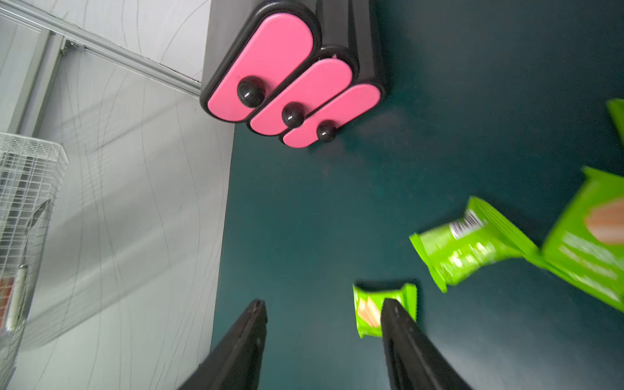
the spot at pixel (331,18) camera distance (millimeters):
246
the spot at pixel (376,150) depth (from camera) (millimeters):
301
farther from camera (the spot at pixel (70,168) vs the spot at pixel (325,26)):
spot at pixel (70,168)
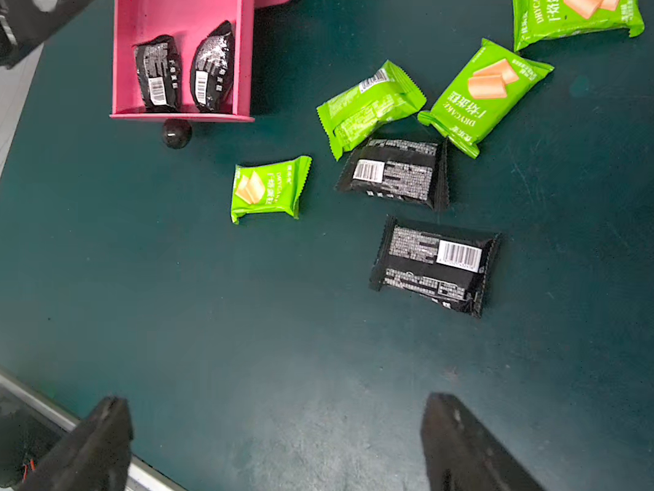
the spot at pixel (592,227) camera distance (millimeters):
295
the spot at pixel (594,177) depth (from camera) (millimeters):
299
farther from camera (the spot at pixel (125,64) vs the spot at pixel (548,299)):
spot at pixel (125,64)
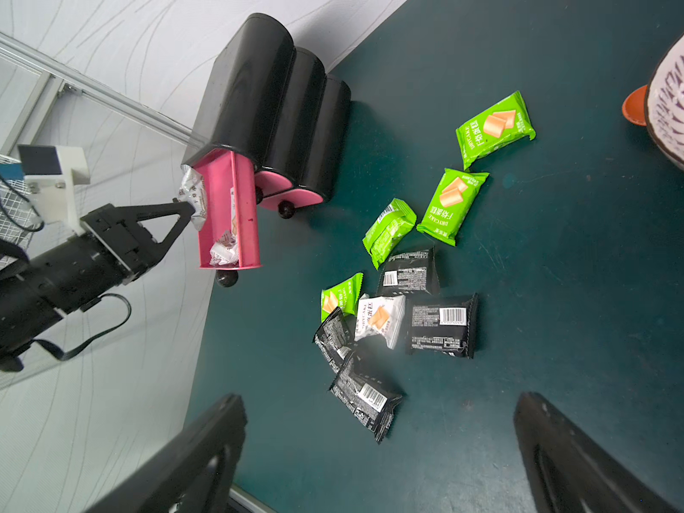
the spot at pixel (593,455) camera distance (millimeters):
57
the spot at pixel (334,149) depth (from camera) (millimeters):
482
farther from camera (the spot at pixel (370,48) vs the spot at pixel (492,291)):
spot at pixel (370,48)
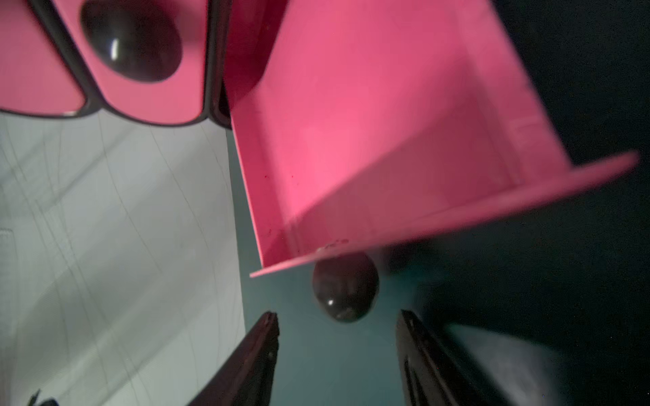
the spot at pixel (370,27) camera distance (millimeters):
94
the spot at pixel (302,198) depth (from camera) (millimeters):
155
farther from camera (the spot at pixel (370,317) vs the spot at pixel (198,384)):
spot at pixel (198,384)
